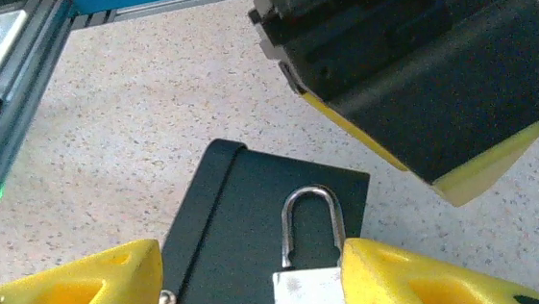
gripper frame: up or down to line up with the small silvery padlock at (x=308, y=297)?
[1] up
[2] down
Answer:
[2] down
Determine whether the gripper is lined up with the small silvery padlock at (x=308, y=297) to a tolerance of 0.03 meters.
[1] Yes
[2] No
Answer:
[2] No
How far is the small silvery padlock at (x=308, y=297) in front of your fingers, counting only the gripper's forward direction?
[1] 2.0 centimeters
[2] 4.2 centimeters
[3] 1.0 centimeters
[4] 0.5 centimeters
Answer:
[1] 2.0 centimeters
